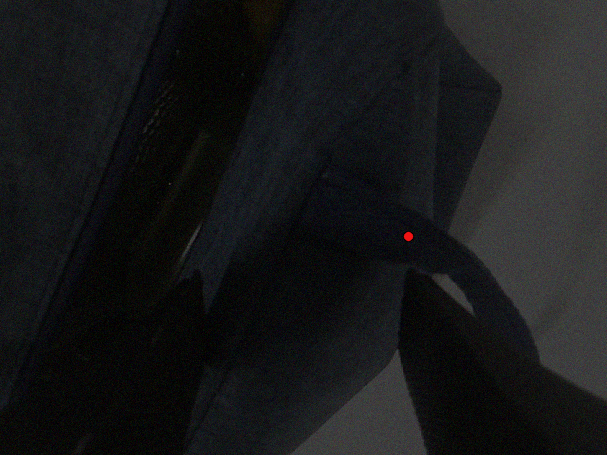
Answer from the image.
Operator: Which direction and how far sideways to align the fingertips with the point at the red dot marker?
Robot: About 2.5 centimeters right.
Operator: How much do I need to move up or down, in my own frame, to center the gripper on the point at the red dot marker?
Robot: It's 2.3 centimeters up.
